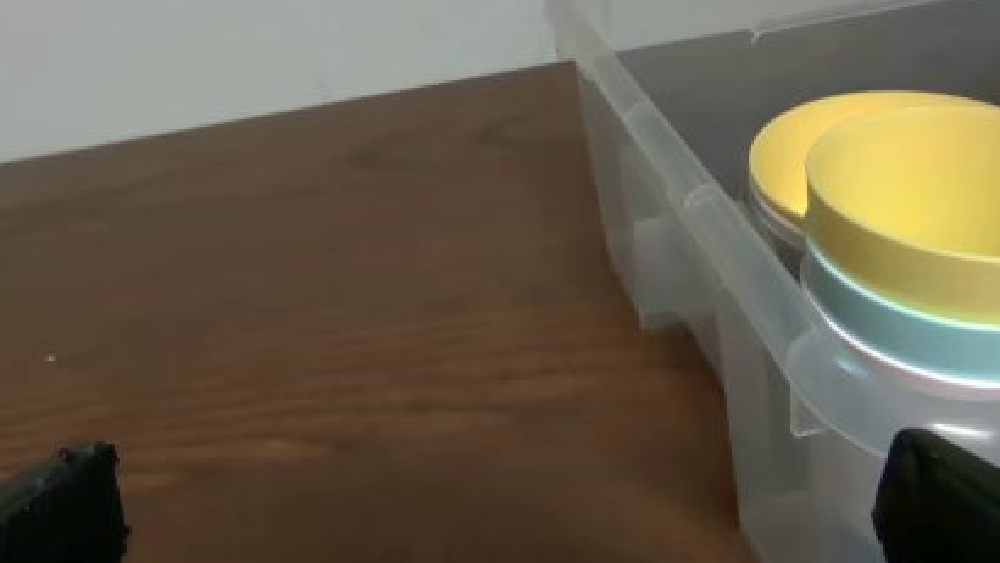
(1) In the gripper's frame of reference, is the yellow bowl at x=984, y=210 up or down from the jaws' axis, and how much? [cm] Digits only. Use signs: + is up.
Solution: -2.3
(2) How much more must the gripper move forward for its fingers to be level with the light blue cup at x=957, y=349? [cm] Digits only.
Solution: 7.6
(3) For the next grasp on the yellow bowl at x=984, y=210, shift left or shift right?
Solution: right
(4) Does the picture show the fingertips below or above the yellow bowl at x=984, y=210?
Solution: below
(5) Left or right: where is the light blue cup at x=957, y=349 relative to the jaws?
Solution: right
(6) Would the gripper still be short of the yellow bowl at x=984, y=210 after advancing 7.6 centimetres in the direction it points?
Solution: yes
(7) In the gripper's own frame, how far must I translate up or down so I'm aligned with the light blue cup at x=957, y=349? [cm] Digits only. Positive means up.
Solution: -3.9
